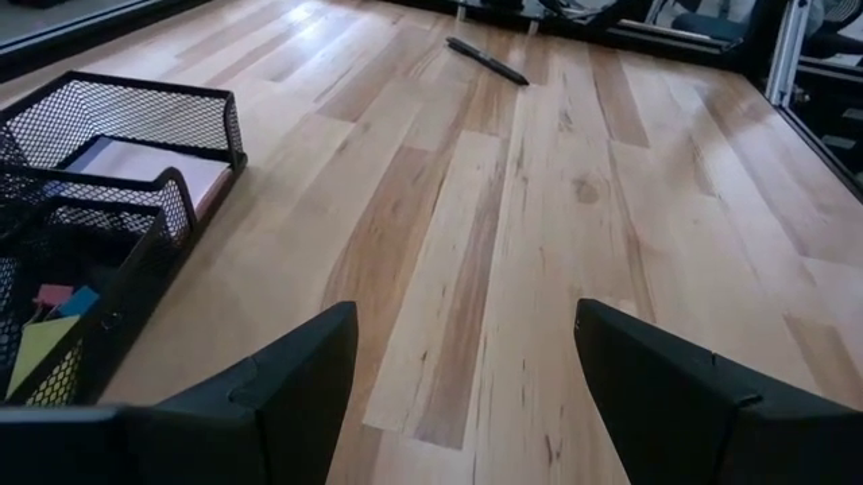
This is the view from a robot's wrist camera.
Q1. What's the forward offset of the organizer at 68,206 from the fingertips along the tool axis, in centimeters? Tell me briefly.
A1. Roughly 12.2 cm.

